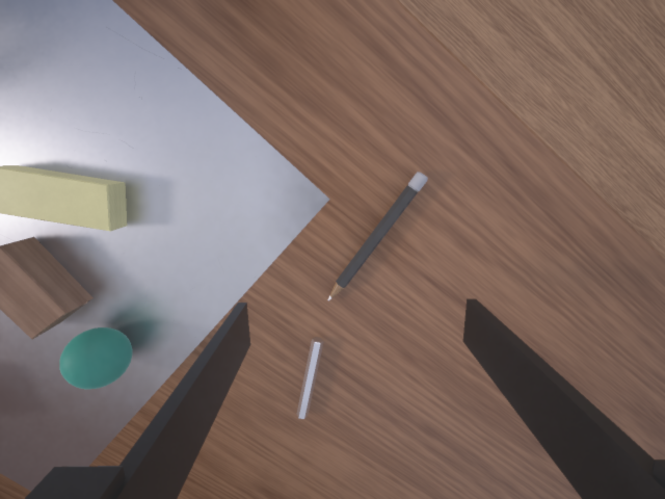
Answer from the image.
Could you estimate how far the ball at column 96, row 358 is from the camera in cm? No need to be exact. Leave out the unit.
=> 21
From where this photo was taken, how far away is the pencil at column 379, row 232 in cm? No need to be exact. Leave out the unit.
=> 21
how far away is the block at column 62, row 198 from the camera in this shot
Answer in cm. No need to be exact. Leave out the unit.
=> 20
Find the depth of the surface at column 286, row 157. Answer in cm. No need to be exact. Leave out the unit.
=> 21
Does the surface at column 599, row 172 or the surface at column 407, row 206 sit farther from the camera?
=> surface at column 599, row 172
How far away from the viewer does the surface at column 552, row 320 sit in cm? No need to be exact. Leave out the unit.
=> 23
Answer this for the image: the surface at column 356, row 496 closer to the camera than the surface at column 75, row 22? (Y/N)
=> N
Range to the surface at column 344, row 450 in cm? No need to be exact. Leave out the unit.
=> 28
